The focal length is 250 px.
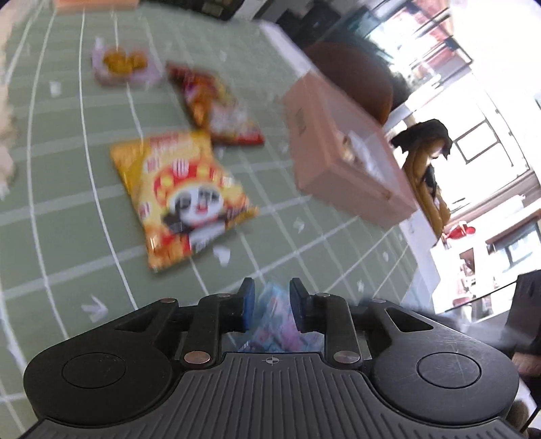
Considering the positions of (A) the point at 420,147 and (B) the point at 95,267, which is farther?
(A) the point at 420,147

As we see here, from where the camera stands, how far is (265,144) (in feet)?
0.94

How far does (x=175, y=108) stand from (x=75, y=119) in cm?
10.2

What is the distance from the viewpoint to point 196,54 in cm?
29.4

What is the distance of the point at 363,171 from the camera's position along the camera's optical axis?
0.867 feet

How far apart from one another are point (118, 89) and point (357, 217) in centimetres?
33.2

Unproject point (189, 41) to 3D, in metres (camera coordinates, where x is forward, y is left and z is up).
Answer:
(0.301, 0.125, 0.278)

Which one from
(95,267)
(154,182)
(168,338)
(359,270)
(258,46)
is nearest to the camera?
(168,338)

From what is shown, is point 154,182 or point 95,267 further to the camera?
point 154,182

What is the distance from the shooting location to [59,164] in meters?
0.13

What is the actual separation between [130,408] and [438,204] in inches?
99.69

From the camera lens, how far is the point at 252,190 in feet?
0.78

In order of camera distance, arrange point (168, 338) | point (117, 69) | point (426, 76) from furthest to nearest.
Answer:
1. point (426, 76)
2. point (117, 69)
3. point (168, 338)

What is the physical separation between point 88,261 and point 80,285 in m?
0.02

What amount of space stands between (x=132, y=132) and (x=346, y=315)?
8.07 inches

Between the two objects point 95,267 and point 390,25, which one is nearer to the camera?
point 95,267

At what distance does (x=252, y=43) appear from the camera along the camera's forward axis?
441 mm

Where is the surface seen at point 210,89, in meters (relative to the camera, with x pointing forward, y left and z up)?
(0.240, 0.065, 0.143)

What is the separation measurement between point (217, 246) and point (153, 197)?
6.3 centimetres

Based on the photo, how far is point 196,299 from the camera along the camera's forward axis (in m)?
0.16

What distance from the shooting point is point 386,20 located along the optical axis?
194.8 cm

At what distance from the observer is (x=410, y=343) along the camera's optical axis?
0.200 ft

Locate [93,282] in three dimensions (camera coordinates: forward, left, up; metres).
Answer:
(0.120, 0.105, -0.035)
